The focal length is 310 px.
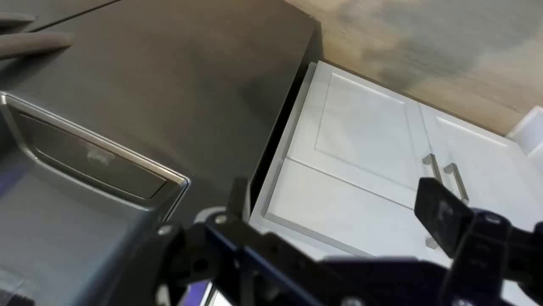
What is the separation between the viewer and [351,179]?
0.687 metres

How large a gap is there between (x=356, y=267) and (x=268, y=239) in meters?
0.028

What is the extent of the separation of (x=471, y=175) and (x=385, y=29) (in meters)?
0.557

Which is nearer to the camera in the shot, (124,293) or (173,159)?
(124,293)

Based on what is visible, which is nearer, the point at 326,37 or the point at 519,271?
the point at 519,271

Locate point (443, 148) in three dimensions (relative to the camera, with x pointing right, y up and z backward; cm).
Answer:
(50.7, 1.4, -93.1)

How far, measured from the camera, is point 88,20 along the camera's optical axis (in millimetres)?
574

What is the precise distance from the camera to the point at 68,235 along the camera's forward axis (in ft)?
1.200

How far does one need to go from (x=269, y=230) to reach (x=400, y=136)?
57.4 centimetres

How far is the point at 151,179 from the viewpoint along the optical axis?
396 mm

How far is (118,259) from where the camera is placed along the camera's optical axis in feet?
1.177

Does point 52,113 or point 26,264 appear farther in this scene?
point 52,113

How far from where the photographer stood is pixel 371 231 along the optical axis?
0.586m

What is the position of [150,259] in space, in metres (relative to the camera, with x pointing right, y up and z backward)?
(-0.037, -0.032, -0.093)

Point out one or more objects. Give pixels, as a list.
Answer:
- handle (432, 243)

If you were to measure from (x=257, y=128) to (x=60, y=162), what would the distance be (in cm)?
28.4

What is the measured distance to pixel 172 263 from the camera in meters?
0.097

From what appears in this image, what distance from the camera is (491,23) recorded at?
99.1 centimetres
